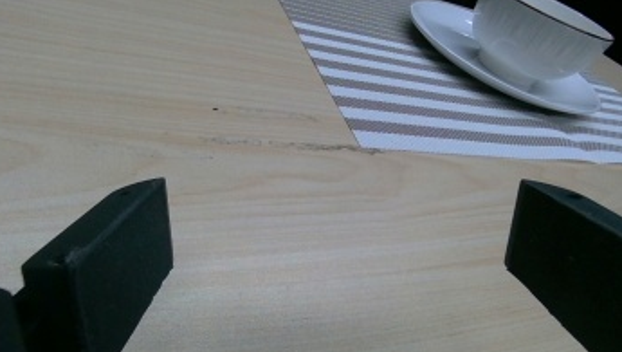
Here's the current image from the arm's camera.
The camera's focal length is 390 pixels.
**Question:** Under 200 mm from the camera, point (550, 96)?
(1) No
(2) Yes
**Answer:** 1

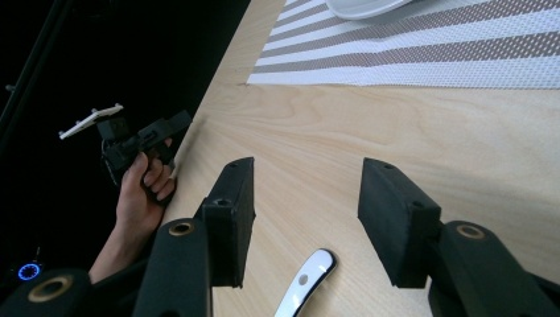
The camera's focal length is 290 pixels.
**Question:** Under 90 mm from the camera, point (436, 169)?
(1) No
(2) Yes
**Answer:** 1

